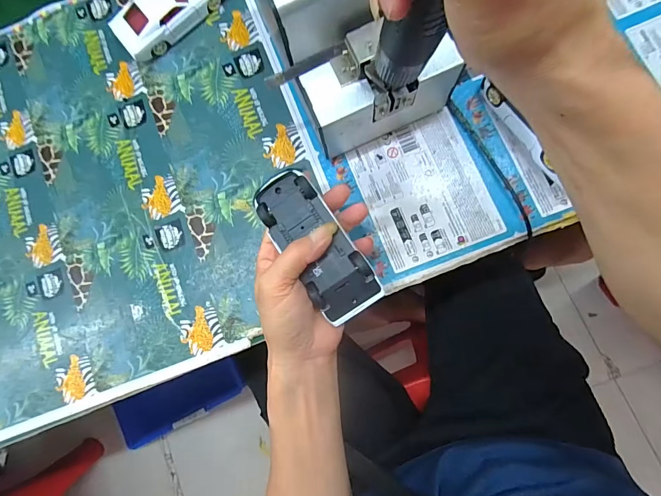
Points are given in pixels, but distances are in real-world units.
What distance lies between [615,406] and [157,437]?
1275mm

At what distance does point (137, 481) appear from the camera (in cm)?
109.4

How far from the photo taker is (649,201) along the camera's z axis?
19.1cm

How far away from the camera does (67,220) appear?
377 mm

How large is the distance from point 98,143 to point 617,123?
444 mm

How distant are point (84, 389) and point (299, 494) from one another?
23.7 centimetres

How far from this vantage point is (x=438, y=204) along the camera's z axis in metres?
0.35

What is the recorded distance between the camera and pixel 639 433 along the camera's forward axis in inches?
40.56

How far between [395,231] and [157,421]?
1.01 meters

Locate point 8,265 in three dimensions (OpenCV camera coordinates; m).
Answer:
(-0.357, 0.018, 0.379)

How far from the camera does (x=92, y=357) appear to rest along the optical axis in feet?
1.19

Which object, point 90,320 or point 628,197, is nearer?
point 628,197

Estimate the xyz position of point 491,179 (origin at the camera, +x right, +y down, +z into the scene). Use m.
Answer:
(0.150, -0.066, 0.352)

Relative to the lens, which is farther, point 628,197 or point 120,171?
point 120,171

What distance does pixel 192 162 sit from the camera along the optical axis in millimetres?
374

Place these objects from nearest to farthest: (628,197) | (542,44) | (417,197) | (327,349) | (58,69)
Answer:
1. (542,44)
2. (628,197)
3. (327,349)
4. (417,197)
5. (58,69)

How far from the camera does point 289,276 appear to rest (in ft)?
0.88

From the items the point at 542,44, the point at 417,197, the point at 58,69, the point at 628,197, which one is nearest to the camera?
the point at 542,44

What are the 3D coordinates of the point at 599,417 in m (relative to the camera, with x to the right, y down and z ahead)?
(0.312, 0.197, 0.460)

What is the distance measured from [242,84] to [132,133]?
0.438 feet

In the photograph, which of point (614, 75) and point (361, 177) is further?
point (361, 177)

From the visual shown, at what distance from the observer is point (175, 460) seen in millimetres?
1089

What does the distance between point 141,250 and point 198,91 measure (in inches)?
7.16
